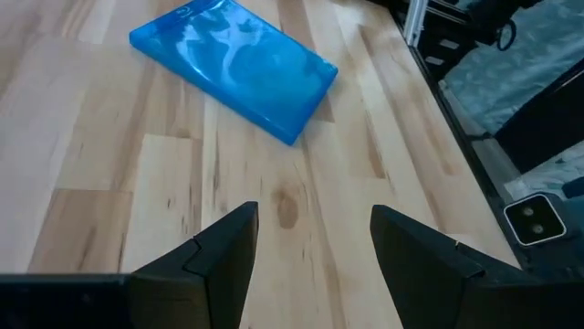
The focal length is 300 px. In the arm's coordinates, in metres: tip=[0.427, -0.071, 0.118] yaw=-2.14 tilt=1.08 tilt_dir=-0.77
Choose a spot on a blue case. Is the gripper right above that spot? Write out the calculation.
Blue case: at (210, 40)
Where the gripper would land: (250, 301)
Offset right in the picture ≈ -0.071 m
Offset up in the picture ≈ 0.229 m
Picture right, in the arm's axes = (cos(yaw), sin(yaw)) = (cos(-2.14), sin(-2.14)) = (-0.539, -0.842)
Picture up, in the arm's axes = (-sin(yaw), cos(yaw)) = (0.842, -0.539)
Move = offset right * picture right + offset up * picture up = -0.071 * (-0.539, -0.842) + 0.229 * (0.842, -0.539) = (0.231, -0.064) m
Goal = tip + move = (0.427, -0.071) + (0.231, -0.064) = (0.658, -0.135) m
Length of the move = sqrt(0.231^2 + (-0.064)^2) = 0.240 m
Lined up (within 0.02 m)? 0.240 >= 0.02, so no
